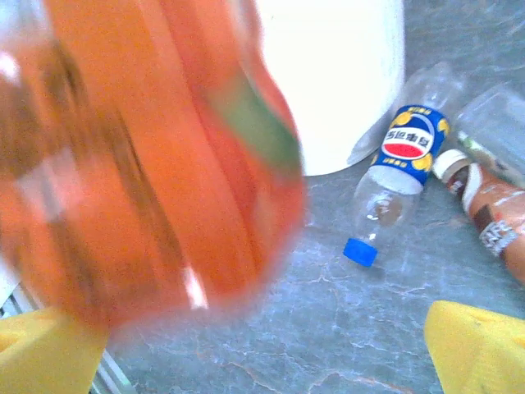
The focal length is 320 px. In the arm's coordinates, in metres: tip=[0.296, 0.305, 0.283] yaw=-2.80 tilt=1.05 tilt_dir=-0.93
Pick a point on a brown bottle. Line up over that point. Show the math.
Brown bottle: at (493, 203)
Spot straight below the gripper: (393, 357)
Error right in the image ≈ 0.110 m
Error up in the image ≈ 0.113 m
Image right, in the arm's axes = (cos(yaw), sin(yaw)) = (cos(-2.80), sin(-2.80)) = (-0.942, -0.335)
Image up, in the arm's axes = (-sin(yaw), cos(yaw)) = (0.335, -0.942)
Move = error right × image right + error up × image up = 0.110 × (-0.942, -0.335) + 0.113 × (0.335, -0.942) = (-0.066, -0.143) m
Target = tip + move = (0.296, 0.305) + (-0.066, -0.143) = (0.230, 0.162) m
Length of the move = √((-0.066)² + (-0.143)²) = 0.157 m
Lined up before the move (within 0.02 m)? 0.157 ≥ 0.02, so no
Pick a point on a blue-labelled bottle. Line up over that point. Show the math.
Blue-labelled bottle: at (389, 190)
Spot straight below the gripper: (393, 357)
Error right in the image ≈ 0.030 m
Error up in the image ≈ 0.146 m
Image right, in the arm's axes = (cos(yaw), sin(yaw)) = (cos(-2.80), sin(-2.80)) = (-0.942, -0.335)
Image up, in the arm's axes = (-sin(yaw), cos(yaw)) = (0.335, -0.942)
Move = error right × image right + error up × image up = 0.030 × (-0.942, -0.335) + 0.146 × (0.335, -0.942) = (0.021, -0.148) m
Target = tip + move = (0.296, 0.305) + (0.021, -0.148) = (0.317, 0.157) m
Length of the move = √(0.021² + (-0.148)²) = 0.149 m
Lined up before the move (within 0.02 m)? 0.149 ≥ 0.02, so no
